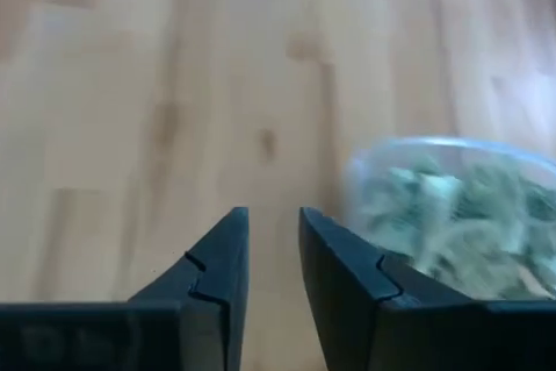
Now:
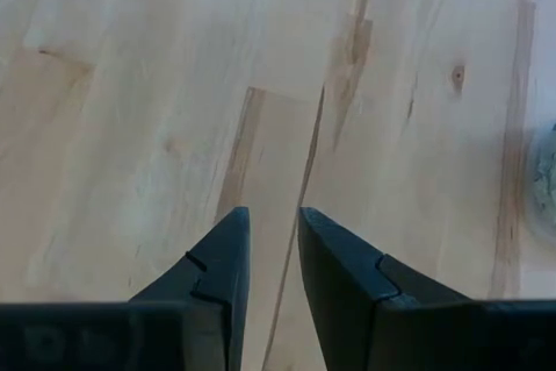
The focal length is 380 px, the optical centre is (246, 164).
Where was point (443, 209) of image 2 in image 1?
[265, 274]
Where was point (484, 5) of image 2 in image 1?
[287, 71]
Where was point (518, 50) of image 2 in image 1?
[323, 108]
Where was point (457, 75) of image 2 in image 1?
[268, 139]
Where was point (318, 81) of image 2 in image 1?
[128, 168]
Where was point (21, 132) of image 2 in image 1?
out of view
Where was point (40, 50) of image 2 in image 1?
out of view
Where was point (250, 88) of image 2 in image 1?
[58, 186]
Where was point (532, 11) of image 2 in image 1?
[332, 70]
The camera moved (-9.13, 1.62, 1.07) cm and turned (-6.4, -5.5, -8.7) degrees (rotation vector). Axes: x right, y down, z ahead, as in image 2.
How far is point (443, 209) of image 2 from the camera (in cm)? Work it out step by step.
Match in image 1: (265, 274)
Lens distortion: small
With the camera's turn undone = (265, 274) rotated by (6.4, 5.5, 8.7) degrees = (287, 234)
Parallax in x = 287 - 443 = -156 px
Pixels from centre = 287 - 246 = 41 px
Depth = (focal length * move right - pixels from centre * move ahead) / parallax = (380 * (-9.13) - 41 * 1.07) / (-156) = (-3469.4 - 43.87) / (-156) = -3513.27 / (-156) = 22.5 cm
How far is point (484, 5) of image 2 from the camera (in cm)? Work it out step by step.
Match in image 1: (287, 71)
Lens distortion: small
With the camera's turn undone = (287, 71) rotated by (6.4, 5.5, 8.7) degrees = (344, 33)
Parallax in x = 344 - 484 = -140 px
Pixels from centre = 344 - 246 = 98 px
Depth = (focal length * move right - pixels from centre * move ahead) / parallax = (380 * (-9.13) - 98 * 1.07) / (-140) = (-3469.4 - 104.86) / (-140) = -3574.26 / (-140) = 25.5 cm
